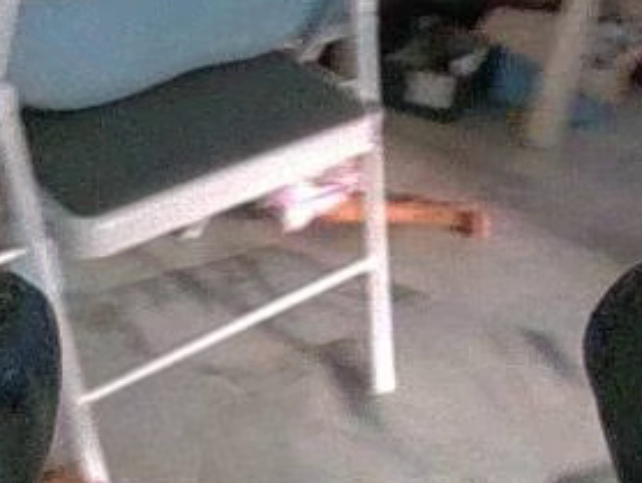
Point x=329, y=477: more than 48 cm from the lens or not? Yes
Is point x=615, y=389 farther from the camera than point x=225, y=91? No
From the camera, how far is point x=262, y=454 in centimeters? 107 cm
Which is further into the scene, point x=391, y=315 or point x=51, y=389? Point x=391, y=315
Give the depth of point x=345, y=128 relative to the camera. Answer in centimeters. 94 cm
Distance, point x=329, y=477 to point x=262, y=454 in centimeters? 8 cm
